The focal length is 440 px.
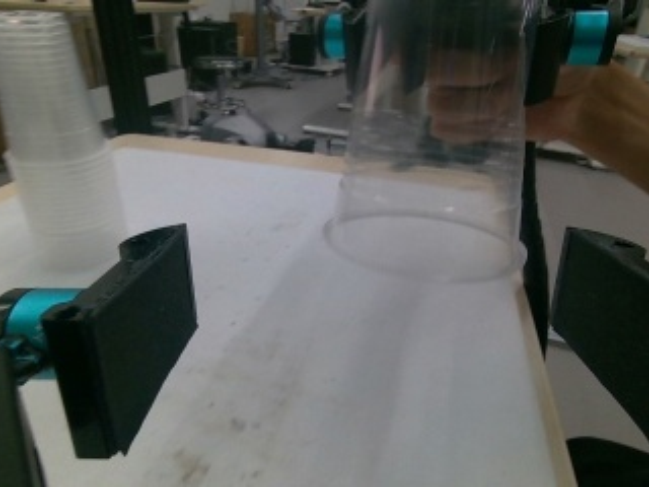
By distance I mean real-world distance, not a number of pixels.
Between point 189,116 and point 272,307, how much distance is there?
276.2 cm

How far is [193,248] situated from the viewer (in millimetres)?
397

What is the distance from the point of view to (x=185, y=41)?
128.11 inches

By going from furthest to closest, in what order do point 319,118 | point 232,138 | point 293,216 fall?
point 319,118, point 232,138, point 293,216

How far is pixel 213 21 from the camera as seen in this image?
11.276ft

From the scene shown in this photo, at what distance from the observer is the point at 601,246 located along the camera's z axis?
0.088 meters

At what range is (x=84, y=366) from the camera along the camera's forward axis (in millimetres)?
64

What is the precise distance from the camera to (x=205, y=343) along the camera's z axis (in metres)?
0.292

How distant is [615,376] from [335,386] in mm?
198

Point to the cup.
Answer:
(430, 132)

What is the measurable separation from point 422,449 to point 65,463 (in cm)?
17.8

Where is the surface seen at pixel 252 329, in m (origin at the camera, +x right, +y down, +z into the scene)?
(-0.050, 0.060, 0.306)

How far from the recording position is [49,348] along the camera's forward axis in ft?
0.210

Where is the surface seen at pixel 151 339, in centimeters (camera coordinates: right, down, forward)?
(-3.2, 1.8, 8.1)

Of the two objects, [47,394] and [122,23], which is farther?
[122,23]

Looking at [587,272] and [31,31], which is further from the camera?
[31,31]

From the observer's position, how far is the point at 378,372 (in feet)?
0.907

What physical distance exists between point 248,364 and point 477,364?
0.148m
